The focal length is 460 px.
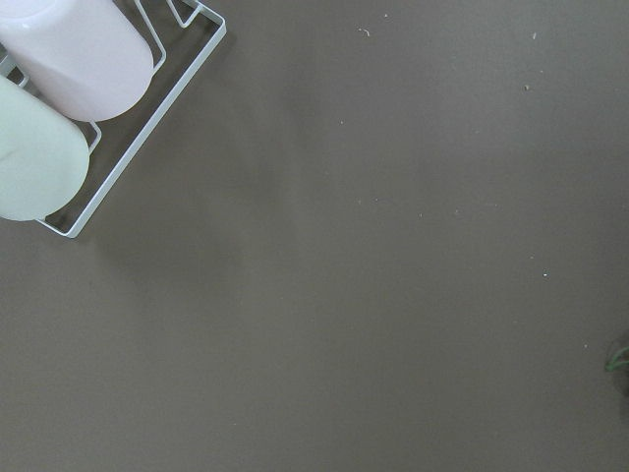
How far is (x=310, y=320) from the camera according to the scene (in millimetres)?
377

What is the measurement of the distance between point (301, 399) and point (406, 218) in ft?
0.574

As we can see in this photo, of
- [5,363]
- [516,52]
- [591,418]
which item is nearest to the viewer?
[5,363]

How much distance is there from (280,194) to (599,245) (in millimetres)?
290

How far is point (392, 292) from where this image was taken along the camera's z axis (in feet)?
1.270

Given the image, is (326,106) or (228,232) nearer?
(228,232)

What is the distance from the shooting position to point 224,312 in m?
0.371

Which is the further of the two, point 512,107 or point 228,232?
point 512,107

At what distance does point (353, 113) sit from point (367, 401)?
247mm

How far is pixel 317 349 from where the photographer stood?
374mm

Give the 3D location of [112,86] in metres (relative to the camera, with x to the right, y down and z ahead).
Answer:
(-0.125, -0.095, 0.283)

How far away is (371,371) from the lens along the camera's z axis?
376 mm

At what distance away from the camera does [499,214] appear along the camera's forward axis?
0.407 m

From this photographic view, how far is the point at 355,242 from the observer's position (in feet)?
1.280

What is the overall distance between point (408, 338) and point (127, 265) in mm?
238

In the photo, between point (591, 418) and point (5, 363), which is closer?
point (5, 363)

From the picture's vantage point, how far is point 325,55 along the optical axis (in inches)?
16.26

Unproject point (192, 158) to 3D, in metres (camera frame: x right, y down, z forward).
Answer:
(-0.104, -0.068, 0.387)

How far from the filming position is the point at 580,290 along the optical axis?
404mm

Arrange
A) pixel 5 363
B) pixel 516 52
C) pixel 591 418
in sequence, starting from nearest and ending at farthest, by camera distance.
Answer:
pixel 5 363 → pixel 591 418 → pixel 516 52

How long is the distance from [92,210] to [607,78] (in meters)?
0.486

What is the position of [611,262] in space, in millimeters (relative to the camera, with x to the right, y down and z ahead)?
(268, 21, 411)

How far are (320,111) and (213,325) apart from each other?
206 mm
